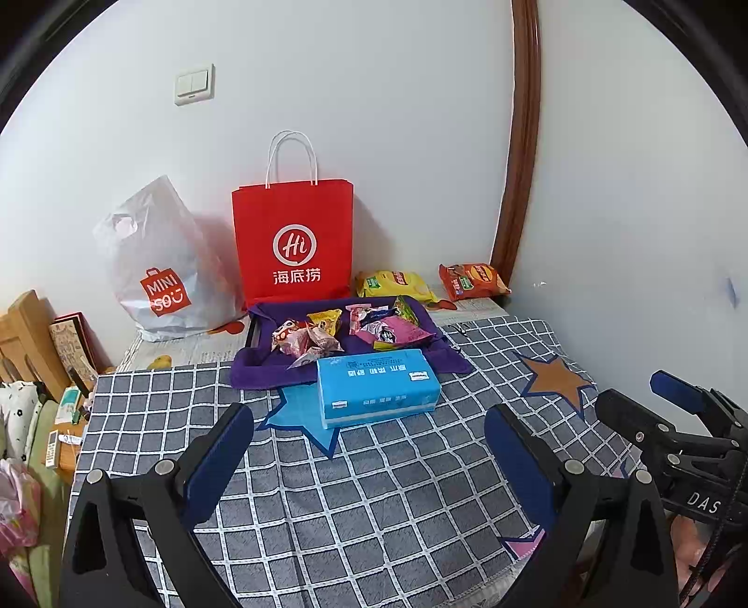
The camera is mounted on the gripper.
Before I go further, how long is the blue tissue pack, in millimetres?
154
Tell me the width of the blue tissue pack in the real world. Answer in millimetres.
92
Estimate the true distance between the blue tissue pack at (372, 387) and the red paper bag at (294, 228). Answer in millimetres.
333
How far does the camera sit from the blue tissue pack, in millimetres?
356
